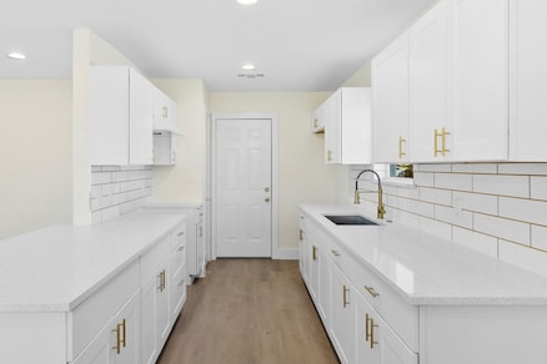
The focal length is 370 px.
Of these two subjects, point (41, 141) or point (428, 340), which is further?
point (41, 141)

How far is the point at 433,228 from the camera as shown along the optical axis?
248 centimetres

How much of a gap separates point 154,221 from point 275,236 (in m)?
2.52

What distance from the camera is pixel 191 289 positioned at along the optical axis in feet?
13.0

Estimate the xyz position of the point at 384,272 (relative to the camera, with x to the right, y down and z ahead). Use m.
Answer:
(0.48, 0.39, 1.66)

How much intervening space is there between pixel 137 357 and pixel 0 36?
2.81m

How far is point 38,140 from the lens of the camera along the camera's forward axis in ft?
15.0

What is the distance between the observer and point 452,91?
1633mm

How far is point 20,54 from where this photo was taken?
11.0 feet

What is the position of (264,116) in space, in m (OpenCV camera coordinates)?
(-0.14, -0.95, 5.20)

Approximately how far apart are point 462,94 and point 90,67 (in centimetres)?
251

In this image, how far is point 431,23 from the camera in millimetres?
1775

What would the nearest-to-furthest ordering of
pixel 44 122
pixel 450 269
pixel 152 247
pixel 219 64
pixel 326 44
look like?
1. pixel 450 269
2. pixel 152 247
3. pixel 326 44
4. pixel 219 64
5. pixel 44 122

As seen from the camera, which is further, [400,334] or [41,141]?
[41,141]

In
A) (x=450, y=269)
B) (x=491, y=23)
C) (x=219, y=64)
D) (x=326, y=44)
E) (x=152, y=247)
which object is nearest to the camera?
(x=491, y=23)

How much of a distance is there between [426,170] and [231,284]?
8.30 ft

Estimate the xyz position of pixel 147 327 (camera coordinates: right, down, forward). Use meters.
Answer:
(-0.76, 0.87, 2.20)

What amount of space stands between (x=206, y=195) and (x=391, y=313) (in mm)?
3630

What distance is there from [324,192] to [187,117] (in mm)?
2194

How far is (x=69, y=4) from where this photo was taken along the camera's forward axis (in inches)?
88.9

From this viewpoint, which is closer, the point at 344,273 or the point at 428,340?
the point at 428,340

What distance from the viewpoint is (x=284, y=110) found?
17.2 ft

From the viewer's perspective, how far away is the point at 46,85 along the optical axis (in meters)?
4.53
